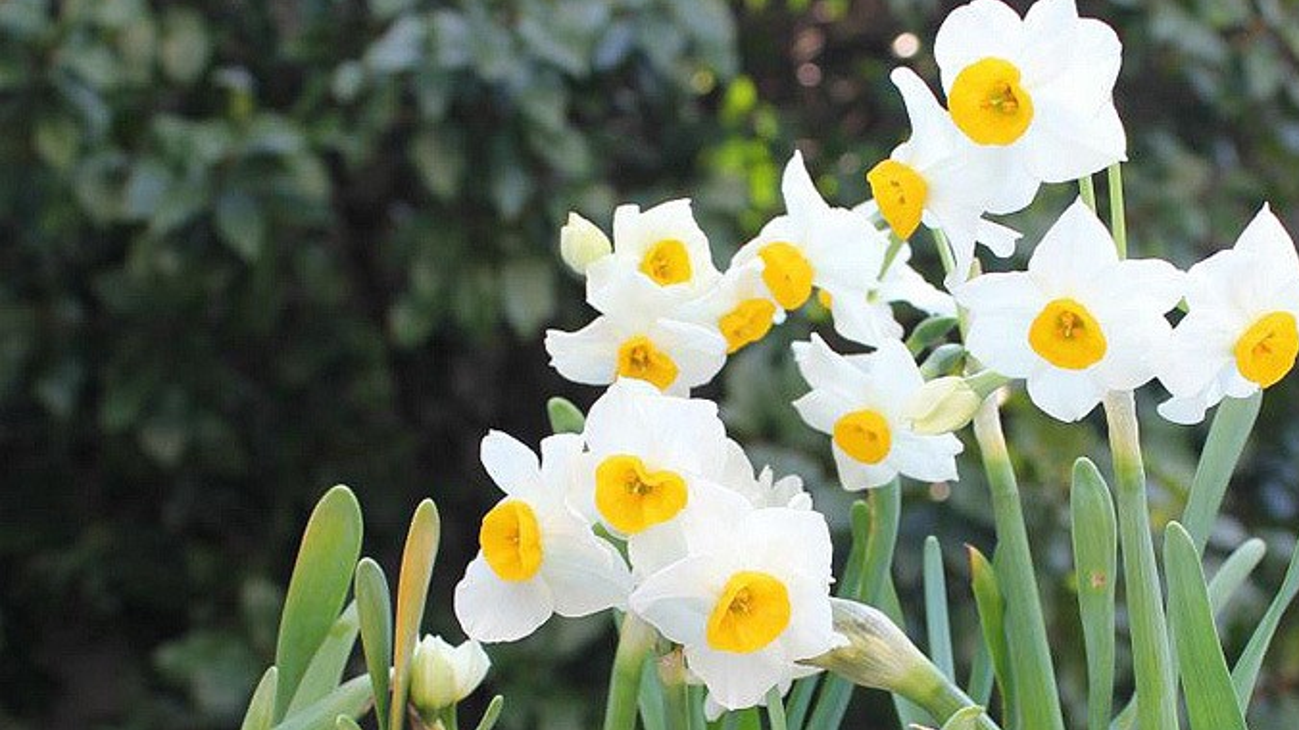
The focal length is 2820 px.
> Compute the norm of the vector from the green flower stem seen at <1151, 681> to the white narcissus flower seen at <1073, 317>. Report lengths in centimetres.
Roughly 7.2 cm
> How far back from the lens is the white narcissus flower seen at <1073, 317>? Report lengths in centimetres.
Roughly 52.5 cm
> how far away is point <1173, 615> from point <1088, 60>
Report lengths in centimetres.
Roughly 10.6 cm
